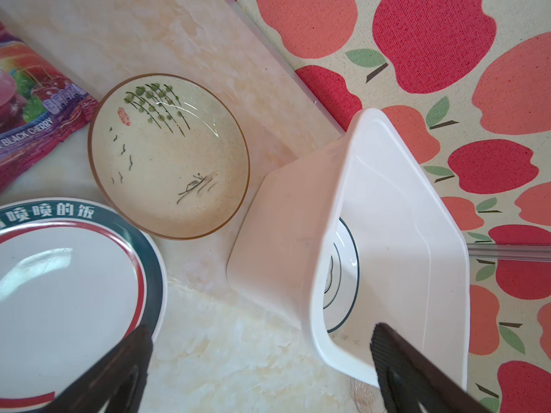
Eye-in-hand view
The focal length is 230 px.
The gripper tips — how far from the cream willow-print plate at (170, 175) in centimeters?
22.8 centimeters

